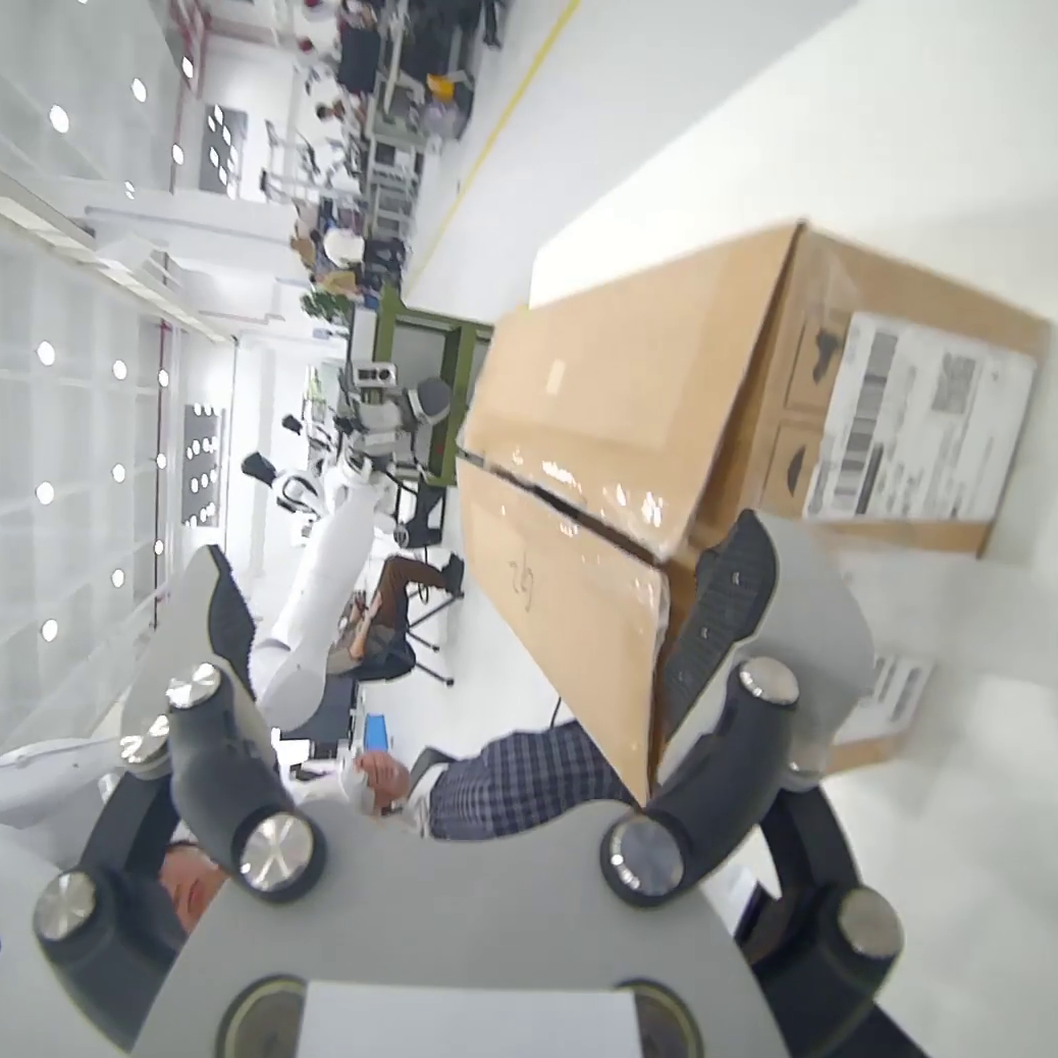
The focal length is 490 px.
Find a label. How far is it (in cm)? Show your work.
Position in the image: (929, 430)
Endpoints: (900, 521), (946, 332)
Span in pixels = sqrt((946 - 900)**2 + (521 - 332)**2) = 195 px
Actual span ~ 7.5 cm
Depth = focal length * actual span / span in pixels = 490 * 7.5 / 195 = 18.8 cm
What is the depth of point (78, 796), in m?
0.46
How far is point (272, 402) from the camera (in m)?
6.06
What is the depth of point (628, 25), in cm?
181.1
